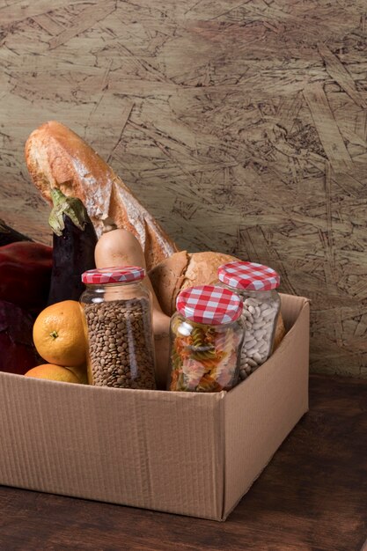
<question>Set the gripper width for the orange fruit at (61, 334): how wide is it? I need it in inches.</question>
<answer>2.9 in</answer>
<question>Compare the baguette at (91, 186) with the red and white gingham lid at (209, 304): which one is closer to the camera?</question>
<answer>The closer one is the red and white gingham lid.</answer>
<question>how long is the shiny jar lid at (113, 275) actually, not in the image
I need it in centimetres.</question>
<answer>It comes to about 7.0 cm.</answer>
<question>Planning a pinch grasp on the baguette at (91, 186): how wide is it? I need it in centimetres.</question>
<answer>About 9.2 cm across.</answer>
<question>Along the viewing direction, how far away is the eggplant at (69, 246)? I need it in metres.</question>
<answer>About 1.415 m.</answer>
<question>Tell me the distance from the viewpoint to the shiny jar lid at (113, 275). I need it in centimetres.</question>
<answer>Estimated at 127.6 cm.</answer>
